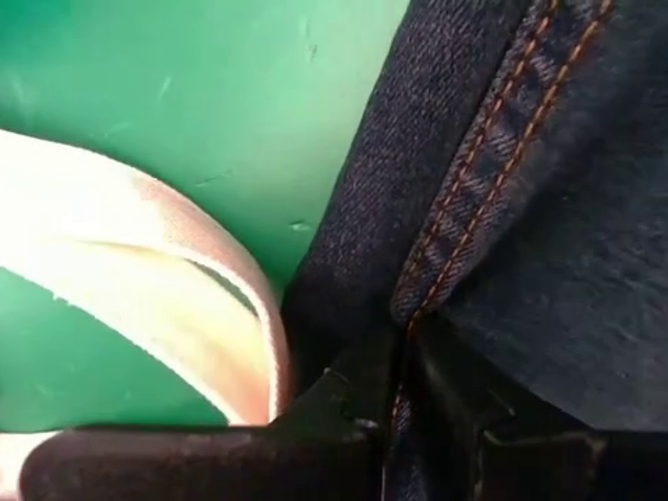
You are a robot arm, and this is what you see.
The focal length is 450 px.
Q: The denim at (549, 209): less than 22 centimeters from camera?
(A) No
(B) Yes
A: (B) Yes
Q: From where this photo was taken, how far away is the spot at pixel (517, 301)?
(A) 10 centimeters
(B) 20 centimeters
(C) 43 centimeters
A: (A) 10 centimeters
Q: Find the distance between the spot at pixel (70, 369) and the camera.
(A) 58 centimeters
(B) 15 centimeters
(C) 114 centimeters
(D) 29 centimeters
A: (B) 15 centimeters
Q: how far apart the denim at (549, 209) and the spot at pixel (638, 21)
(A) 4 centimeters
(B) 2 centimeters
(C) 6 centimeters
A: (A) 4 centimeters
